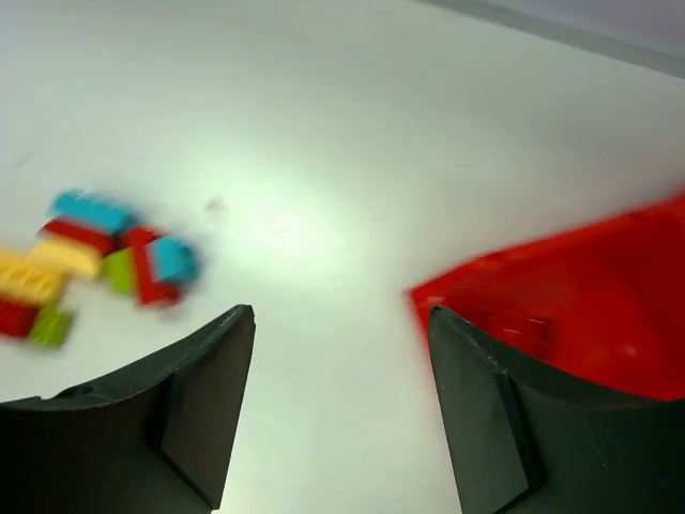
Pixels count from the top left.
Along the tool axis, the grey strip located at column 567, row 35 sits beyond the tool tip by 0.32m.
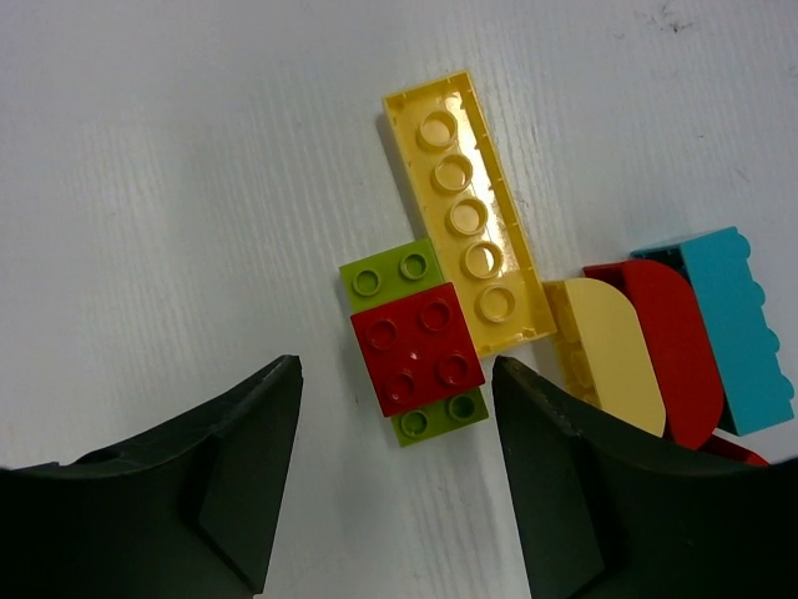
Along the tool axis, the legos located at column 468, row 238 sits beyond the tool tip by 0.04m.
